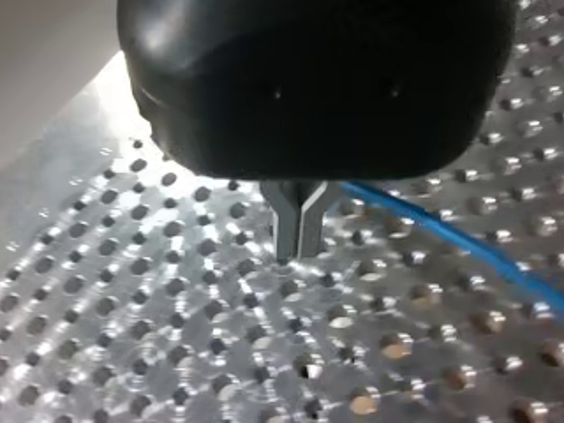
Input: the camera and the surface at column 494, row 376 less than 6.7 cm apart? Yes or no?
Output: no
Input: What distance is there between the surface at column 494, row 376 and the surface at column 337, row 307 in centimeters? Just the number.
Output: 5.1
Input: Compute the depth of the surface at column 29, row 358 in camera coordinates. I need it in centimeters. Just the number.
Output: 19.5
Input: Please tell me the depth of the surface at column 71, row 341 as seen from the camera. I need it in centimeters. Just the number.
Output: 19.6
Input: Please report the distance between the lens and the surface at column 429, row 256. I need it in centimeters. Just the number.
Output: 18.6
